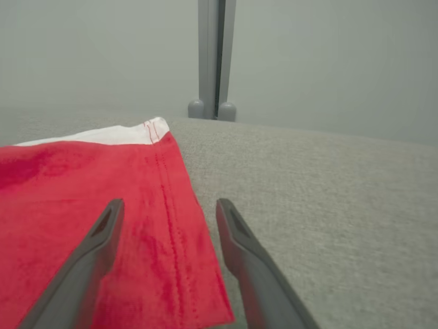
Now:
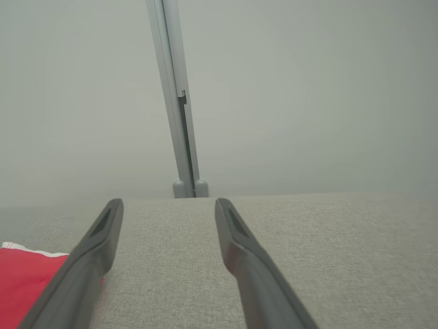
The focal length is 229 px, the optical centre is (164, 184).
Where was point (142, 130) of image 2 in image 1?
[155, 9]
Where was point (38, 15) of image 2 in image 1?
out of view
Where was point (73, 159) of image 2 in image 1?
[58, 48]
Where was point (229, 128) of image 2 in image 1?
[292, 18]
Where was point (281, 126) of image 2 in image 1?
[376, 26]
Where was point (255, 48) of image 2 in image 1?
out of view
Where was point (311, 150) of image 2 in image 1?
[406, 76]
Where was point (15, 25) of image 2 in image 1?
out of view
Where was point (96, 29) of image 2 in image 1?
out of view
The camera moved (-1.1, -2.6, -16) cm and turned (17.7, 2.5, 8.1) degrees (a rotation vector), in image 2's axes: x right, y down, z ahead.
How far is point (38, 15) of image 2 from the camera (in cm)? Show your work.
Same point in image 1: out of view, so can't triangulate
Depth ~ 58.0 cm
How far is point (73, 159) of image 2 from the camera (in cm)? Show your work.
Same point in image 1: (58, 48)
Lens distortion: small
Without the rotation = (58, 48) rotated by (-17.7, -2.5, -8.1) degrees = (46, 144)
Disparity in x = 46 - 73 = -27 px
Pixels from centre = 46 - 164 = -118 px
Depth = (focal length * move right - pixels from centre * move ahead) / disparity = (229 * (-1.1) - (-118) * (-16)) / (-27) = (-251.9 - 1888) / (-27) = -2139.9 / (-27) = 79.3 cm
